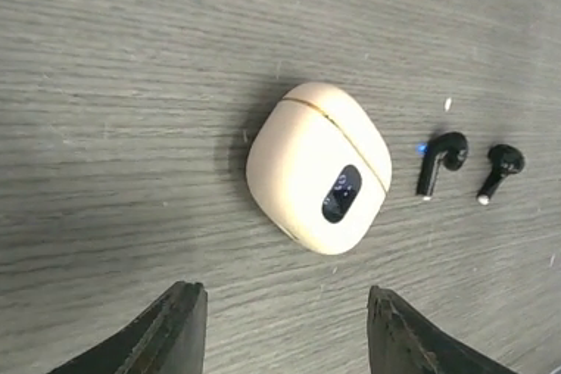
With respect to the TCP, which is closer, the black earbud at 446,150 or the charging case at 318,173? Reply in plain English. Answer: I'd say the charging case.
